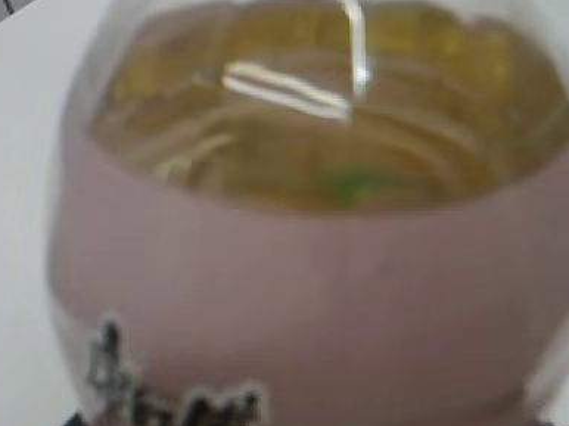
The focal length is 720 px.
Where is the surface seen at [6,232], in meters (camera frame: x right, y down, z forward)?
(-0.117, 0.008, 0.306)

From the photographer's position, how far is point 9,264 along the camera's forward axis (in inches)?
11.51

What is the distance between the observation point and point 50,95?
37.2cm

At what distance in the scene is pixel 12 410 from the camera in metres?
0.245

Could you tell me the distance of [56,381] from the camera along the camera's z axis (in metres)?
0.251

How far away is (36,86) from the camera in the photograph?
0.380 metres

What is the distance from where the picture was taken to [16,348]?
26.3cm

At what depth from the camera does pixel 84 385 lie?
248 millimetres

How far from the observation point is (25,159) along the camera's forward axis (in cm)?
33.8

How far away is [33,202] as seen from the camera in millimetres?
316
